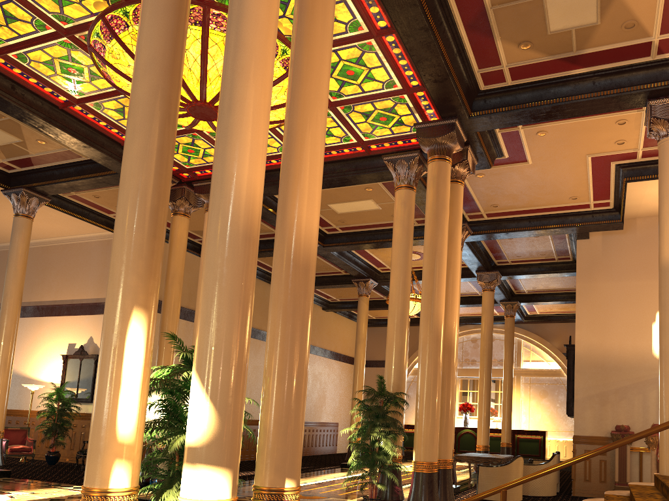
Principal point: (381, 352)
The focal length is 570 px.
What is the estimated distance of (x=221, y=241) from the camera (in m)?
3.68

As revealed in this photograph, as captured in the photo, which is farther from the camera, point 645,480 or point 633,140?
point 645,480

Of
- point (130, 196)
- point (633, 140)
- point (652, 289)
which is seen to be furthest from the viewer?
point (652, 289)

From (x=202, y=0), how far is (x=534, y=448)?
18.2 meters

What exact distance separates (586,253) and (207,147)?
861cm

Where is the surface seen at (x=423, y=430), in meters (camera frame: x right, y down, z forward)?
(0.64, 1.10, 7.95)

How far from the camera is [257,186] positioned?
3820 mm

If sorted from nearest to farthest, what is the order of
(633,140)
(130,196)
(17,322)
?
1. (130,196)
2. (633,140)
3. (17,322)

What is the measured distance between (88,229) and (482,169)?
1131 cm

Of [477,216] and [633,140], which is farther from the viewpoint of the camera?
[477,216]

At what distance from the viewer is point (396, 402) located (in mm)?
8484

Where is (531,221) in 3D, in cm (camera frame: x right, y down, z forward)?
(340, -295, 1284)

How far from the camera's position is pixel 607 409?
41.4 ft

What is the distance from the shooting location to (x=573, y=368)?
13041 millimetres

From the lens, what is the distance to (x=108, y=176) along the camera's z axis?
10925 millimetres

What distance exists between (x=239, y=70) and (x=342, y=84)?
468 centimetres

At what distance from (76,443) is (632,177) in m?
14.5

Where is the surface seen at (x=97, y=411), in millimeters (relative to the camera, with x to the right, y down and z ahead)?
(-1911, 407, 3866)

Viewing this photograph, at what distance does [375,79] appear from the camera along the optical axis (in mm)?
7923

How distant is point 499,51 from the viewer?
23.6 feet

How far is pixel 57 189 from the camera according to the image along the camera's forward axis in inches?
460

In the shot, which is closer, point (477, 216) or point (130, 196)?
point (130, 196)

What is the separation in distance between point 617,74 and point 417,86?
8.70ft
